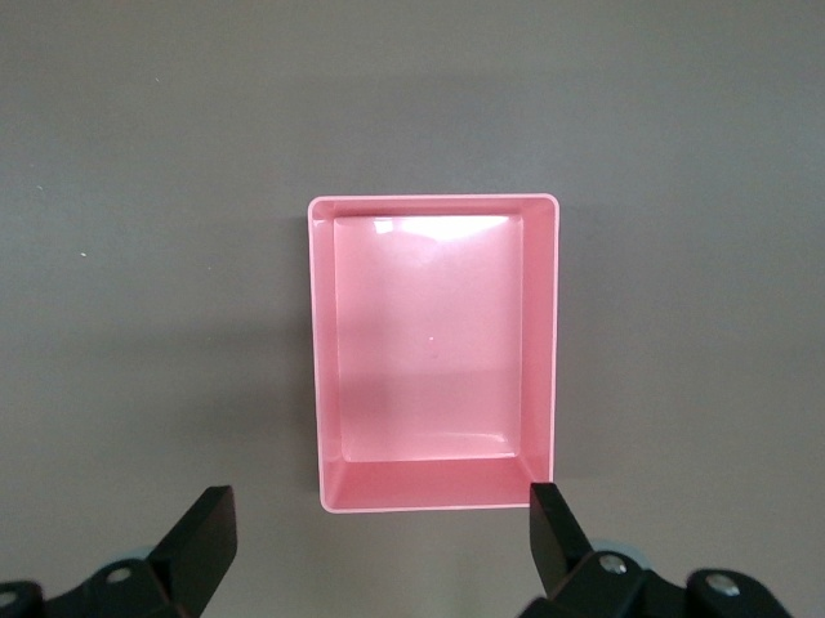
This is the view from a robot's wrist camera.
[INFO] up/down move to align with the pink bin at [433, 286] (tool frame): 0.039 m up.
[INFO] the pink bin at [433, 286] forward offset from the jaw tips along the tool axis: 0.427 m.
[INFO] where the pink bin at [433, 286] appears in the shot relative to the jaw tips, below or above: Above.
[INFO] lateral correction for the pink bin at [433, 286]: Right.
